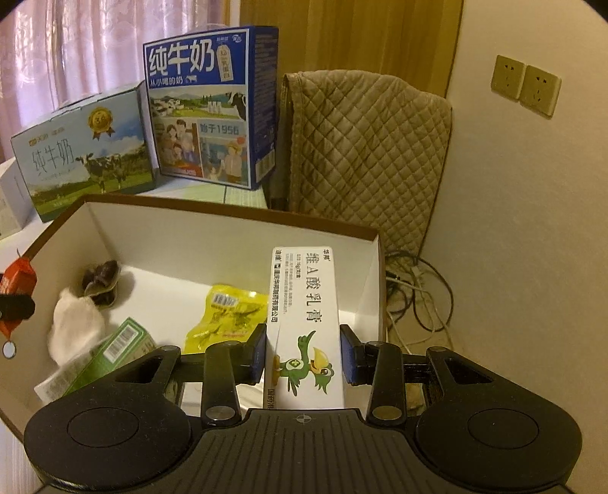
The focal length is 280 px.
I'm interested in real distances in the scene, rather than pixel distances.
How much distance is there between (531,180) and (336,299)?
53.6cm

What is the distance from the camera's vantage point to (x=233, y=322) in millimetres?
269

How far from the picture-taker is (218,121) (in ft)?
1.322

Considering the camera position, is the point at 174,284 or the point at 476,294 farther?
the point at 476,294

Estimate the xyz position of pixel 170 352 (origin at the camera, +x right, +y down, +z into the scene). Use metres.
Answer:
(-0.044, 0.029, 0.084)

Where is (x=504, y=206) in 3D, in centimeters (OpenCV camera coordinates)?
(43.2, -12.2, 49.3)

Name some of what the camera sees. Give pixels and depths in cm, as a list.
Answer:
- white ointment carton (304, 327): 13.2 cm

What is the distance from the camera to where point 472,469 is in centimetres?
3.5

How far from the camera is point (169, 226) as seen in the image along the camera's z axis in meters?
0.270

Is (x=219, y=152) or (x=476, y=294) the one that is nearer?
(x=219, y=152)

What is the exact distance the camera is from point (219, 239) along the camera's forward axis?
27.0 centimetres

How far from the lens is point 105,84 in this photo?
2.993ft

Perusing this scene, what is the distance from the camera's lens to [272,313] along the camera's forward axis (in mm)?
137

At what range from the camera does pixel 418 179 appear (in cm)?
65.4

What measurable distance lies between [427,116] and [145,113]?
0.591 meters

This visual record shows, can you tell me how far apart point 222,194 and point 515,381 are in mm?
744

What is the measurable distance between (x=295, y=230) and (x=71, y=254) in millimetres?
273

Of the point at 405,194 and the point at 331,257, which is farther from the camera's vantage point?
the point at 405,194
